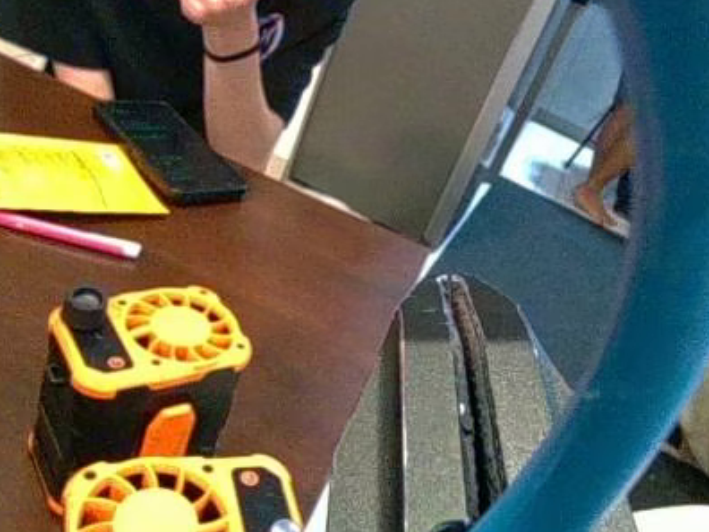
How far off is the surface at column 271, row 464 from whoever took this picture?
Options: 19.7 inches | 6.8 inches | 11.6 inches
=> 11.6 inches
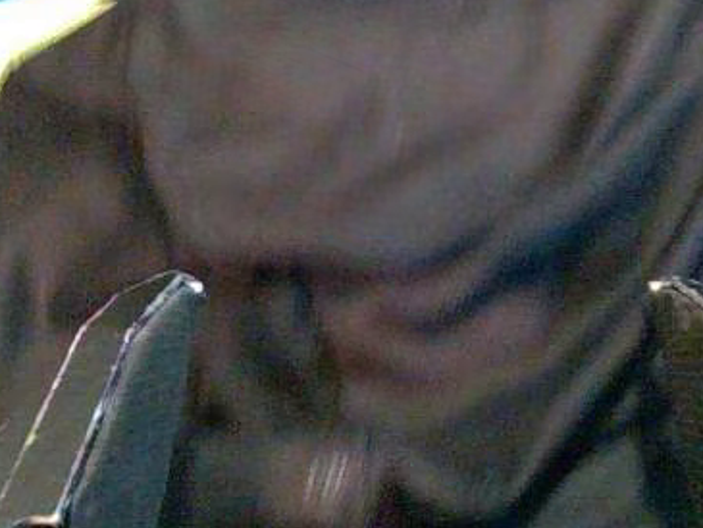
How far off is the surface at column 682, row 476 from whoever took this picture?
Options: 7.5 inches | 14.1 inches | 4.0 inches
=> 4.0 inches
